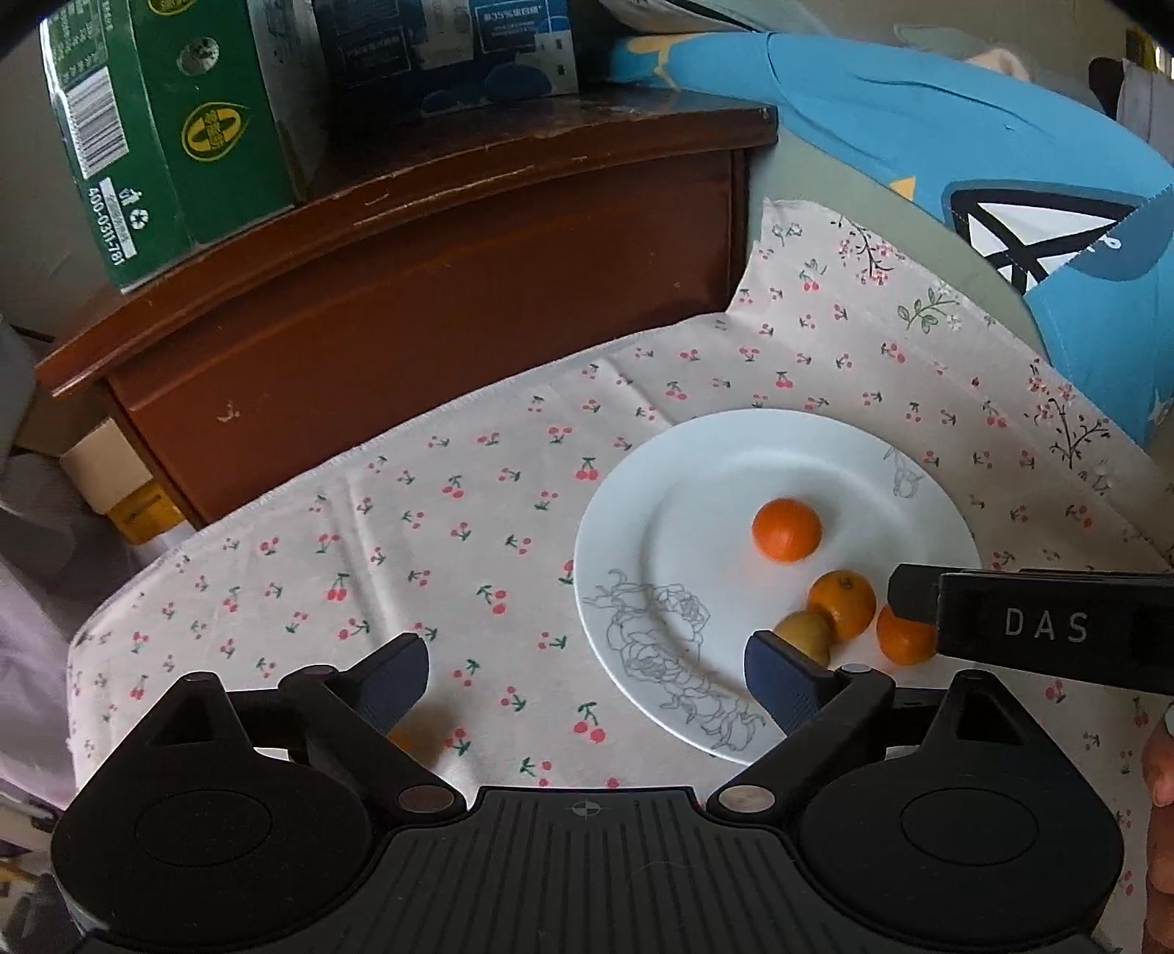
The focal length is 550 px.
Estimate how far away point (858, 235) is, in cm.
28.5
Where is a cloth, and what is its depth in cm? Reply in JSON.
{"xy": [438, 531], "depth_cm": 29.1}
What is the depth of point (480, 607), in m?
0.258
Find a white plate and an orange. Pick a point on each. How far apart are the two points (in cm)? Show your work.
White plate: at (674, 588), depth ≈ 25.1 cm
Orange: at (784, 531), depth ≈ 23.8 cm
Difference in the image plane ≈ 5.6 cm
Depth difference = 25.1 - 23.8 = 1.3 cm
Distance = sqrt(difference in the image plane^2 + depth difference^2) = sqrt(5.6^2 + 1.3^2) = 5.7 cm
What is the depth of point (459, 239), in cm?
28.0
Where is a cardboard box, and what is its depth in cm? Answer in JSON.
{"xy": [397, 57], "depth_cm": 35.1}
